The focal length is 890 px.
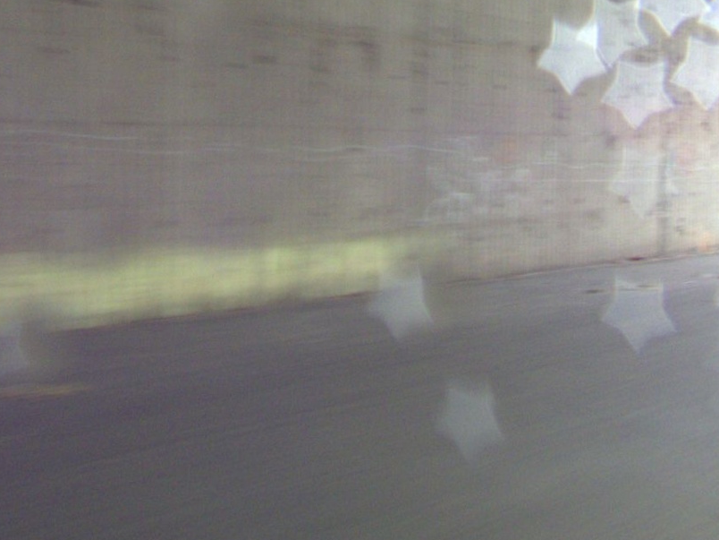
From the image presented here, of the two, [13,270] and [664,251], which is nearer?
[13,270]

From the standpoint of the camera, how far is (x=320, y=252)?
788 centimetres

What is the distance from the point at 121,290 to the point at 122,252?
28 cm

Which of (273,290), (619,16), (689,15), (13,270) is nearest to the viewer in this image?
(13,270)

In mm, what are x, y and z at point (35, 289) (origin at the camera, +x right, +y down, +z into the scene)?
(-2253, 135, 6126)

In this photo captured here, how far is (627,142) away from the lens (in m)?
11.2

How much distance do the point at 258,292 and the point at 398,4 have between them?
2953 mm

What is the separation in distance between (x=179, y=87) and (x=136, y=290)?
4.99 feet

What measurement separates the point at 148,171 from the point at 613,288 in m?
4.81

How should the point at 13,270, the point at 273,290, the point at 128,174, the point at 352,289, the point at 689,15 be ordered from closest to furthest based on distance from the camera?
the point at 13,270, the point at 128,174, the point at 273,290, the point at 352,289, the point at 689,15

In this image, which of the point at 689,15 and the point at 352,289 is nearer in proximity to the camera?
the point at 352,289

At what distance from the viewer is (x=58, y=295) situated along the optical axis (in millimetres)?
6219

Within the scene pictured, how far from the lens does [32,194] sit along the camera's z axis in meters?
6.00

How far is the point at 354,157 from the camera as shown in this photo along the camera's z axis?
317 inches

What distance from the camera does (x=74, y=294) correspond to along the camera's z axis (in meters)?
6.30

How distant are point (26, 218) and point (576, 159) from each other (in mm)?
6630

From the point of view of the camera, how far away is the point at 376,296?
7957mm

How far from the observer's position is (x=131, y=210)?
6575mm

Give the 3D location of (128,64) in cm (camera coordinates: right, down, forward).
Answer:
(-171, -145, 638)

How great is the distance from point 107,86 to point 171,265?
1.42 meters

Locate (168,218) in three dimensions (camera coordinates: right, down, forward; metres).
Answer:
(-1.47, -0.38, 6.75)

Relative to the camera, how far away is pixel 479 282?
894 cm

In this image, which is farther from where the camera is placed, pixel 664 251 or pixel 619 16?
pixel 664 251
